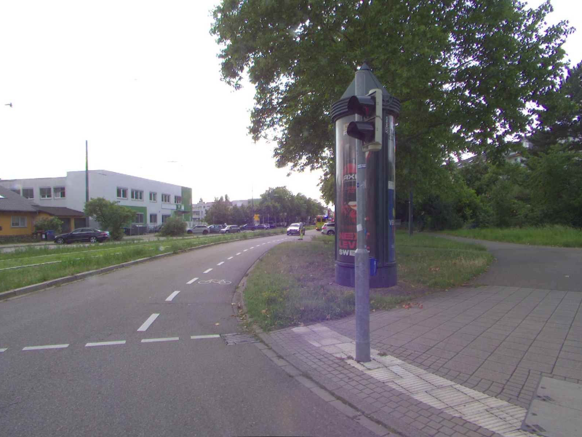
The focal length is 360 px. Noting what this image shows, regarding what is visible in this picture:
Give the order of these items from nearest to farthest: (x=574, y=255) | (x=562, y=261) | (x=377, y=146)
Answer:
(x=377, y=146), (x=562, y=261), (x=574, y=255)

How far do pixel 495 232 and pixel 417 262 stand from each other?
60.7 feet

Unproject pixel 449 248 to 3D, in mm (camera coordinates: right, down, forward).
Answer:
(8538, 1569, 19749)

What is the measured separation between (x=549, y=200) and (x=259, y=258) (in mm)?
25732

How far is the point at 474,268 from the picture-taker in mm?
11918

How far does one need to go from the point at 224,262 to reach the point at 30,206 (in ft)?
132

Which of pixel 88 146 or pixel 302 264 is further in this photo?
pixel 88 146

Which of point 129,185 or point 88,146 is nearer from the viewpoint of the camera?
point 88,146

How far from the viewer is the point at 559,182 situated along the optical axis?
29.3 metres

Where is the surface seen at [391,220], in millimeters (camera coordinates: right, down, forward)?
(2389, 48, 8684)

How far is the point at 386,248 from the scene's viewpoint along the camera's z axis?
8443 millimetres

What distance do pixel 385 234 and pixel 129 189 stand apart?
2212 inches

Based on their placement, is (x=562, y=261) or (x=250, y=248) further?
(x=250, y=248)

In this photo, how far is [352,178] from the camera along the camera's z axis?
8575mm

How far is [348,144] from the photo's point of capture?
28.7ft

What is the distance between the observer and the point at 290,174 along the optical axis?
24909mm

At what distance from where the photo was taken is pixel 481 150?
1264 cm

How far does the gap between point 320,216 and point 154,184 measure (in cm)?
3198

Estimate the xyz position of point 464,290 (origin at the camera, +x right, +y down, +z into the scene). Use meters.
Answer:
(4.26, 1.71, 9.01)

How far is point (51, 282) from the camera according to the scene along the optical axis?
826 cm

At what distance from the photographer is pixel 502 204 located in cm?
3404

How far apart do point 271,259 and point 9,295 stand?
8505 millimetres

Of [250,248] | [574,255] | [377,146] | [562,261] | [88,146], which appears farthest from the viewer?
[88,146]
